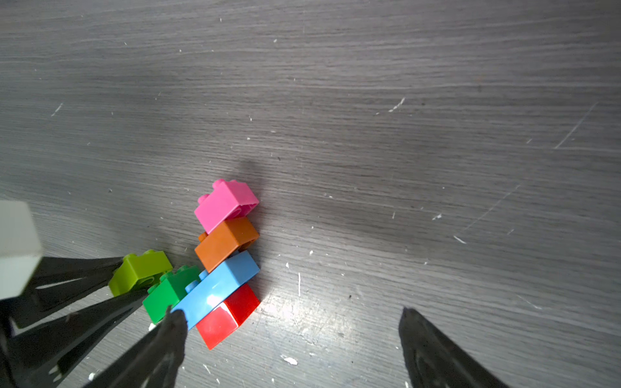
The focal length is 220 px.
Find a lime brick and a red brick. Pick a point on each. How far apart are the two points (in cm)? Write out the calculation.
Lime brick: pixel (140, 271), depth ≈ 17.0 cm
Red brick: pixel (229, 316), depth ≈ 14.6 cm
Gap across the image ≈ 8.0 cm
Depth gap = 17.0 - 14.6 = 2.4 cm
Distance = √(gap across the image² + depth gap²) = √(8.0² + 2.4²) = 8.4 cm
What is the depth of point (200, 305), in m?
0.149
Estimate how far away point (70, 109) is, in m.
0.239
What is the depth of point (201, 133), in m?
0.187
